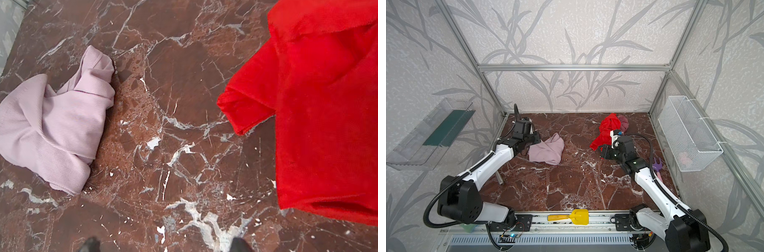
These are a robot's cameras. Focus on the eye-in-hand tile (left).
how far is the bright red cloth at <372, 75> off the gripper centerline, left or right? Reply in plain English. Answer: Close to 145 millimeters to the right.
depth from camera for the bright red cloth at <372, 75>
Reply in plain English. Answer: 169 millimeters or so.
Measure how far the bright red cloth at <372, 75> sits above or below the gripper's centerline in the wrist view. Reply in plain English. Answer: Nudge it 29 millimeters up.
